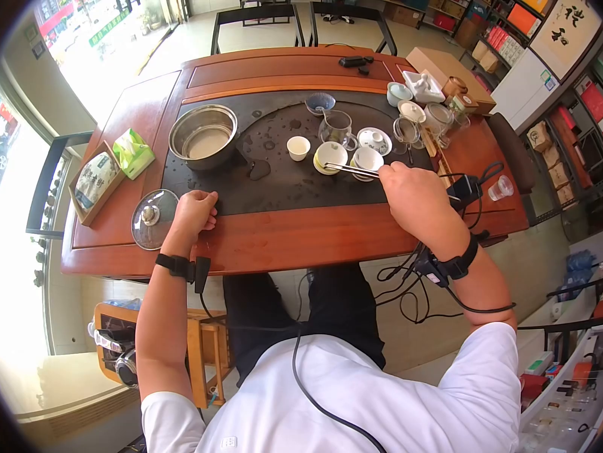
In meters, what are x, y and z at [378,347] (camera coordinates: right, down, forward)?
(0.204, 0.327, 0.542)

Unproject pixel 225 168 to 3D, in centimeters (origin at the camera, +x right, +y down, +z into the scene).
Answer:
(-19.1, -14.4, 54.9)

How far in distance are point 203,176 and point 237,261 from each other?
0.23 meters

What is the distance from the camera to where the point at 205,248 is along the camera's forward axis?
0.48 meters

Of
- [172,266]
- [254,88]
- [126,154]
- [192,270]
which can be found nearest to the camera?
[172,266]

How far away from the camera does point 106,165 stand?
49.0cm

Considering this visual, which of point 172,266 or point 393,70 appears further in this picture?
point 393,70

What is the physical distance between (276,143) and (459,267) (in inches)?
19.98

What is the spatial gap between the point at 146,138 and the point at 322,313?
723 mm

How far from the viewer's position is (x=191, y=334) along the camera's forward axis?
527 mm

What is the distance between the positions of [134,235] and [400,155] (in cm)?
75.3

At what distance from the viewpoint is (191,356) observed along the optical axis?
50.8 centimetres

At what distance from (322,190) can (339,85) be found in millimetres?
405

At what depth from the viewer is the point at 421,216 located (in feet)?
0.91

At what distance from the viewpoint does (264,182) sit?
543 mm

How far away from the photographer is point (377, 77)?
68.9 centimetres

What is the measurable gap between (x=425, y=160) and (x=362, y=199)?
0.26 metres

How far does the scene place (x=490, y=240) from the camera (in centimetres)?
58.3

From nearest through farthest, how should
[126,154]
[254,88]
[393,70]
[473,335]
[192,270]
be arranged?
[473,335], [192,270], [126,154], [254,88], [393,70]

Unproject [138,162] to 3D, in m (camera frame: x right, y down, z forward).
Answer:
(-0.431, -0.166, 0.483)

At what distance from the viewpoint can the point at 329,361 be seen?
0.36 m

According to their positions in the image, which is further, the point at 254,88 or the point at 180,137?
the point at 254,88
